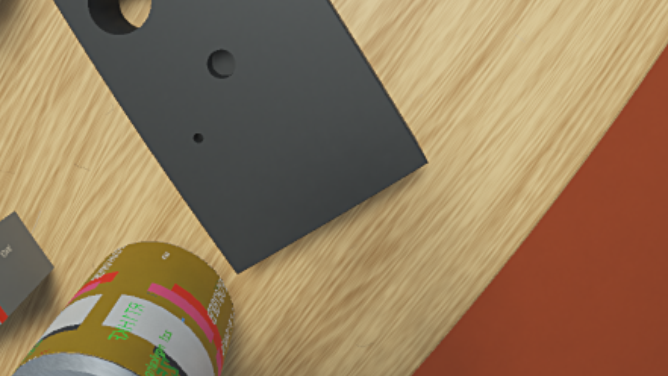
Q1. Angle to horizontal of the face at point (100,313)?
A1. 90°.

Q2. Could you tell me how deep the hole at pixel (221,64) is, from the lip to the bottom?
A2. 1.0 cm.

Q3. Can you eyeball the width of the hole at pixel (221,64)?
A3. 1.1 cm.

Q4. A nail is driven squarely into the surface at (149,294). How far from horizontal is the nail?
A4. 0°.

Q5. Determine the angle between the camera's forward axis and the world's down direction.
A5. 17°.

